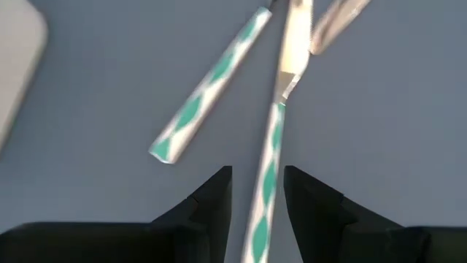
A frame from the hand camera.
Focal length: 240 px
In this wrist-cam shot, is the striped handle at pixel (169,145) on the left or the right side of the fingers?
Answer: left
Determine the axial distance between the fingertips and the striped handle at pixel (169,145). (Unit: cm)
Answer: 4
